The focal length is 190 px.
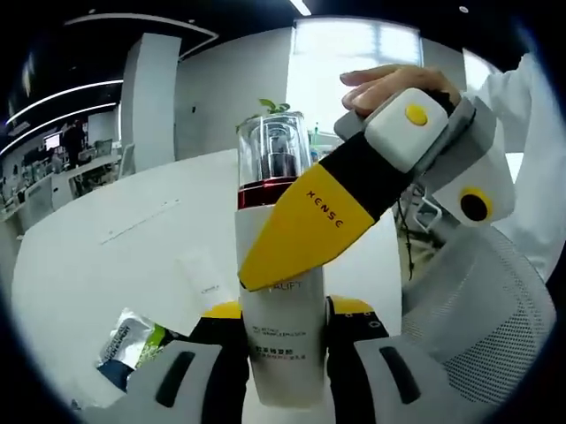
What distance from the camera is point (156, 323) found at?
0.541ft

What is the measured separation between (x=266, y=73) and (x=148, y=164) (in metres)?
2.171

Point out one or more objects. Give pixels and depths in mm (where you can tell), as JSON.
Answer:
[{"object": "white skincare bottle", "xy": [281, 349], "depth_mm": 68}, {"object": "white tube", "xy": [202, 278]}, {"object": "clear cap", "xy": [274, 150]}, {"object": "white table", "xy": [106, 238]}, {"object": "grey mesh chair", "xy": [478, 300]}]

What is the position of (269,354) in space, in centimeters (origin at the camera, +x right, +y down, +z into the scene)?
(-0.8, 6.7, 6.9)

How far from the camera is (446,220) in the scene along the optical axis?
3.830 ft

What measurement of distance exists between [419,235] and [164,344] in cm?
215.6

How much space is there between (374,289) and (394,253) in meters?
0.128

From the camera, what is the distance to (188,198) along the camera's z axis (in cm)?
51.6

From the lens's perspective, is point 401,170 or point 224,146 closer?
point 401,170

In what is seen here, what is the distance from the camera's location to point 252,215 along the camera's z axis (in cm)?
7.9

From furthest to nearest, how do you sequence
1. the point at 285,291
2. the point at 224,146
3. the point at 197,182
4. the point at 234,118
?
1. the point at 224,146
2. the point at 234,118
3. the point at 197,182
4. the point at 285,291

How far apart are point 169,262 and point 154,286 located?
2.32 inches

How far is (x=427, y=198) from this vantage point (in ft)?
4.231

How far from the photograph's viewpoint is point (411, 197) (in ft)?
5.849

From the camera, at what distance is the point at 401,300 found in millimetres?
229

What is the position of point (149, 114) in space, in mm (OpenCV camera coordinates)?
(-1974, -1403, 1862)

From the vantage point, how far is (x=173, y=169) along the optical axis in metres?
0.835
